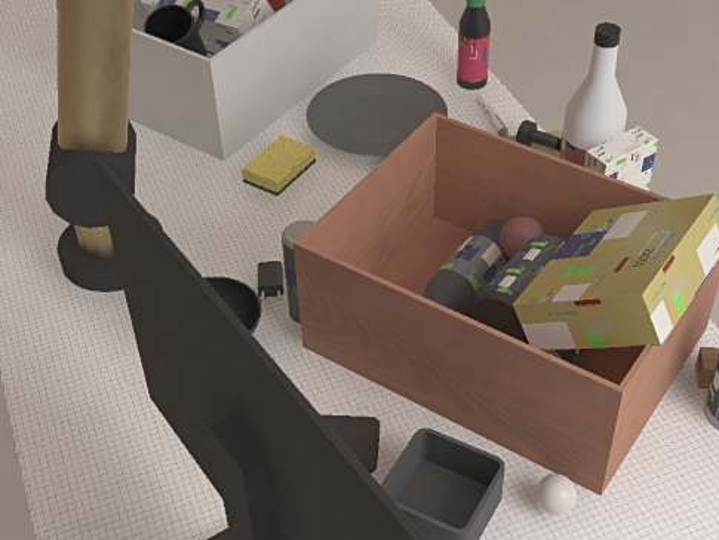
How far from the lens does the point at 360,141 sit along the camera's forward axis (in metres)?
1.641

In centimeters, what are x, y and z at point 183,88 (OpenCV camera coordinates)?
(-25.2, -26.0, 158.1)

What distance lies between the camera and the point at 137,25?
5.887 feet

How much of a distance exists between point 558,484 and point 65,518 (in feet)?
1.713

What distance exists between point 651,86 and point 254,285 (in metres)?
1.743

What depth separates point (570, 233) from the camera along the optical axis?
4.551 feet

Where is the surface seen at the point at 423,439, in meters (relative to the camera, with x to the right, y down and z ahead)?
(0.069, 0.184, 1.188)

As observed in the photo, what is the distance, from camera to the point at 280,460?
0.862 m

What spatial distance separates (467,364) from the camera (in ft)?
3.861

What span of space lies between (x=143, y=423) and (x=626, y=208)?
2.014ft

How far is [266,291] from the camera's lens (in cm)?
140.6

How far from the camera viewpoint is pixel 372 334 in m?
1.247

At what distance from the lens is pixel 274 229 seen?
59.49 inches

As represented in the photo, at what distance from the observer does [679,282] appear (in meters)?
1.136

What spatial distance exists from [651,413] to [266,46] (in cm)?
76.3

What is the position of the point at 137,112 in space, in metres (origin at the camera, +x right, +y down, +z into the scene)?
(-0.338, -0.240, 1.685)
